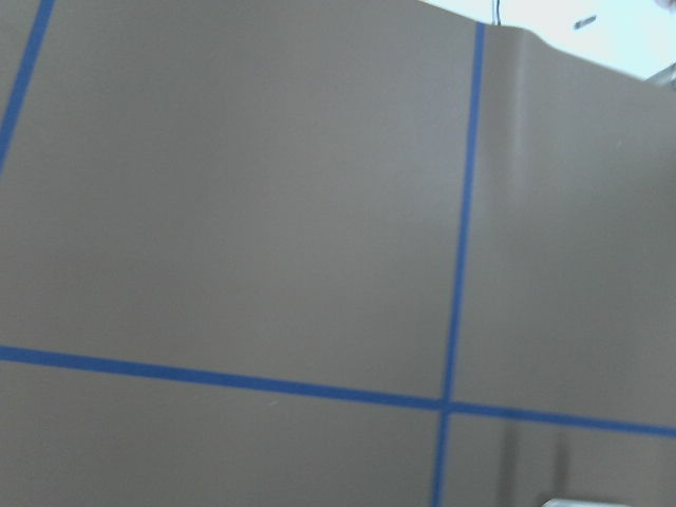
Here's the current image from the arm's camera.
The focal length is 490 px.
The distance from the camera to pixel [335, 126] comes out to 471 mm.
Of pixel [126, 258] and pixel [390, 105], the shallower in depth is pixel [126, 258].
When pixel [255, 44] and pixel [17, 130] are compared by distance to the camera, the closer is pixel [17, 130].
Pixel [420, 247] is at a depth of 488 mm.
